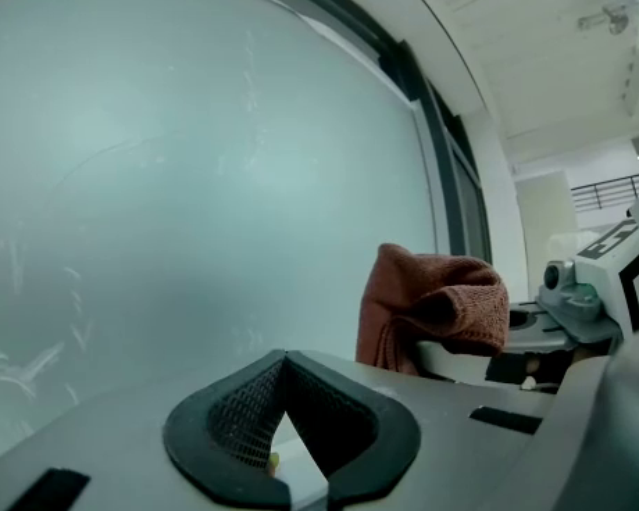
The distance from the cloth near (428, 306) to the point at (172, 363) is 0.302 m.
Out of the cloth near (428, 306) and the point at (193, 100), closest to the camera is the cloth near (428, 306).
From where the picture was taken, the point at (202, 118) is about 0.270 m away.
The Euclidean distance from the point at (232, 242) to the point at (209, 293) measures 0.085 m.
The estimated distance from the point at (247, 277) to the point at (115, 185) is 0.233 m.
